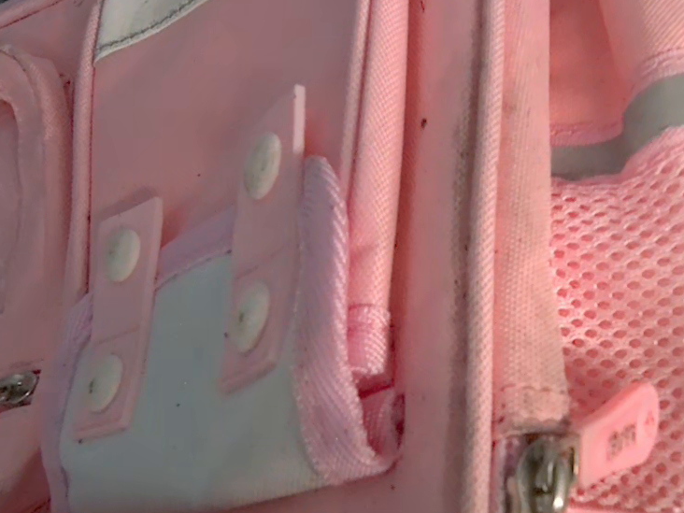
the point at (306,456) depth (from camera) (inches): 4.5
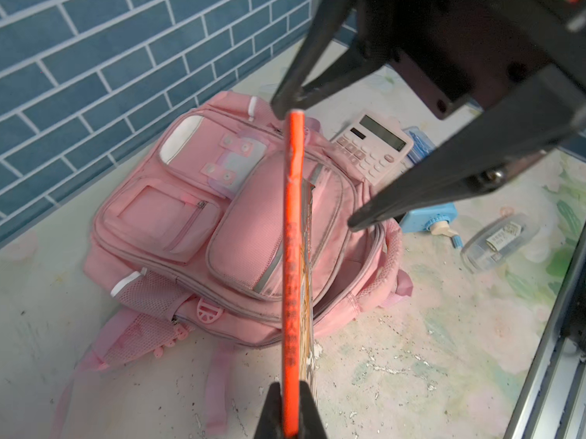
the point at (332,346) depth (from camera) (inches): 13.6
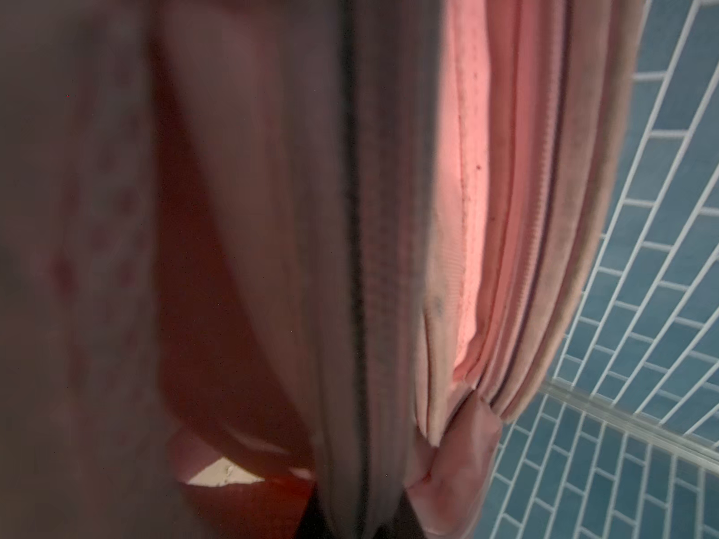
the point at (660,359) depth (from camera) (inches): 22.5
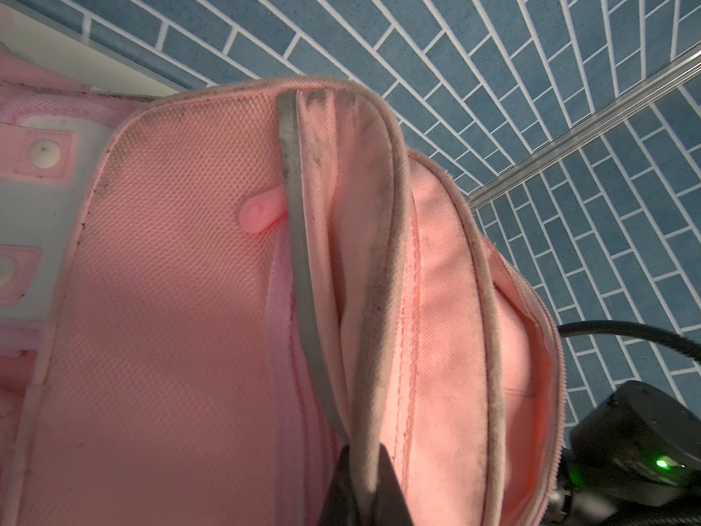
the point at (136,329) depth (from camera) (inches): 4.6
